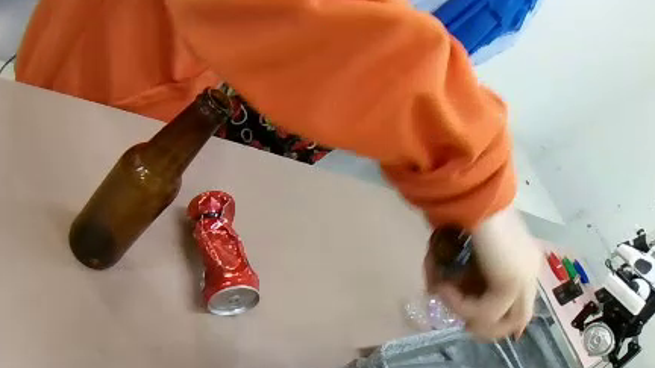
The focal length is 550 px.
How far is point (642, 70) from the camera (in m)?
3.204
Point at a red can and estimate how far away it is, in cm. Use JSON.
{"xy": [223, 270], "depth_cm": 49.6}
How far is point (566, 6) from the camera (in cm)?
238.1
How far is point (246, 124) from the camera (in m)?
1.299
